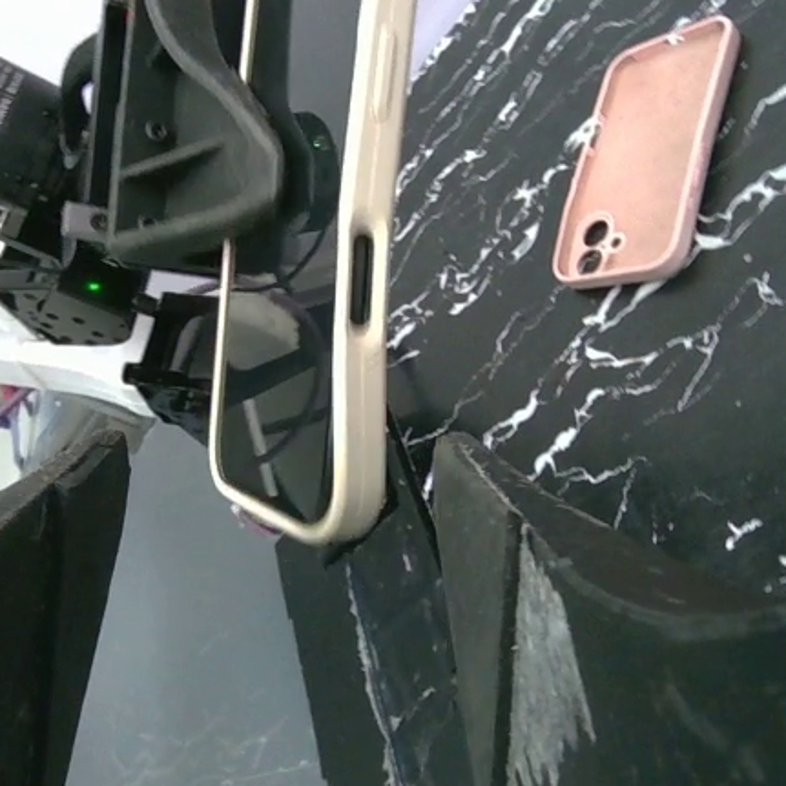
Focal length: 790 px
How far forward, along the gripper's axis, is the empty pink case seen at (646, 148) from the tips of the jaws?

Around 27.0 centimetres forward.

How far should you strafe to line up with the empty pink case?

About 18.6 centimetres right, I think.

